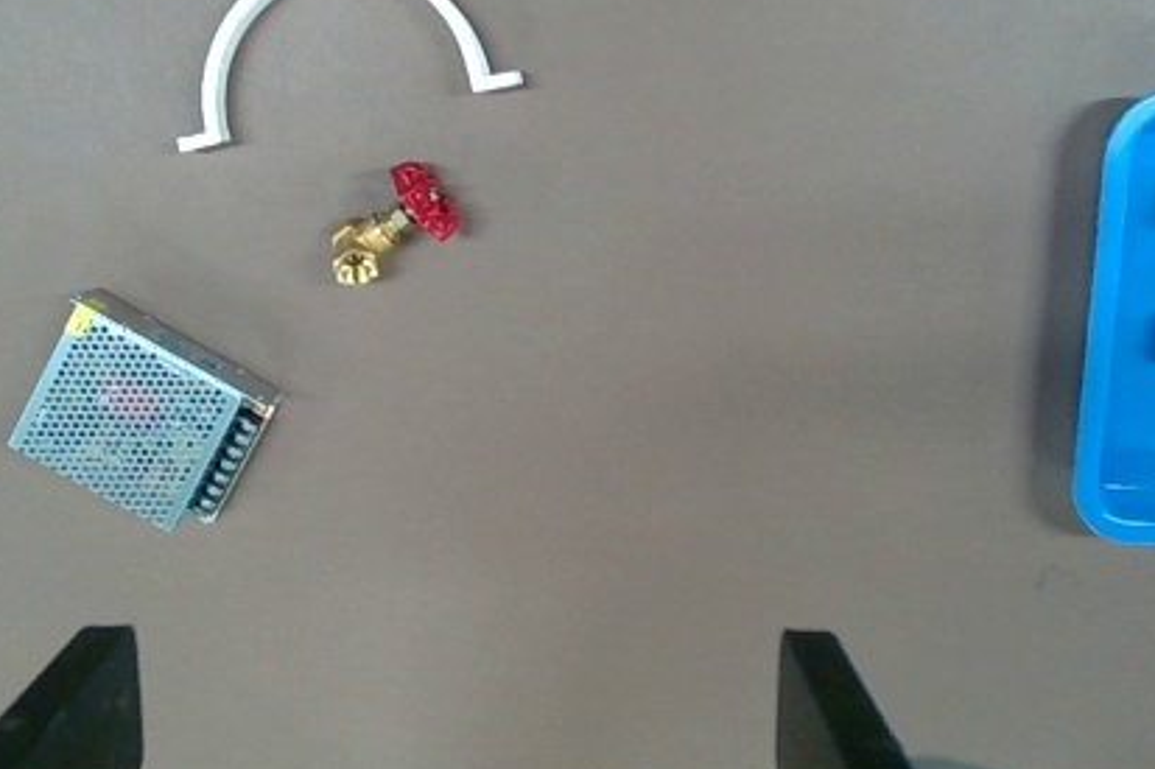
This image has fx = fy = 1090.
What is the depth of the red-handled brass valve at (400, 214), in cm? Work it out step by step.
Real size ≈ 7.3 cm
Edges: (334, 252), (441, 191)
Apparent size = √((441 - 334)² + (252 - 191)²) = 123 px
Depth = focal length × real size / apparent size = 1090 × 7.3 / 123 = 64.7 cm
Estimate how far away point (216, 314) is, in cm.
65.8
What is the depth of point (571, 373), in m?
0.658
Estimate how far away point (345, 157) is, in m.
0.641
